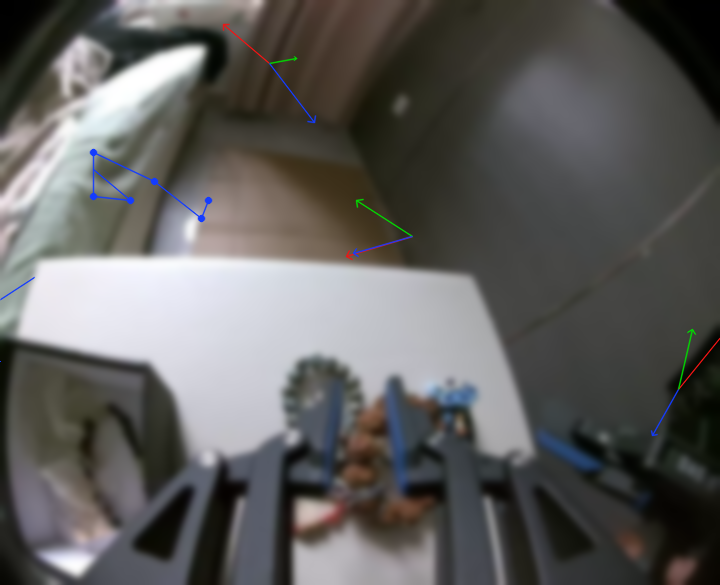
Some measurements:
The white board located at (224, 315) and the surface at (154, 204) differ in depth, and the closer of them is the white board located at (224, 315).
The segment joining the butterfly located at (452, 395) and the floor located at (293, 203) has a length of 88.1 cm.
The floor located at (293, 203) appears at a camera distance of 88.6 cm.
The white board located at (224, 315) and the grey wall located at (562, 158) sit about 70.3 cm from each other.
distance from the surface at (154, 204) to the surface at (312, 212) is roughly 52.8 cm
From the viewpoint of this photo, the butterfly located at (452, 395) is 18.3 cm away.
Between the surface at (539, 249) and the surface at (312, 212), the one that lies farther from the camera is the surface at (312, 212).
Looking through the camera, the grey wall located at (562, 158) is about 43.3 cm away.
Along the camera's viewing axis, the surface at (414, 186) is 90.1 cm out.
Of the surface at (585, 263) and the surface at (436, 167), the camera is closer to the surface at (585, 263).
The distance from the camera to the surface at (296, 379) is 16.6 cm.
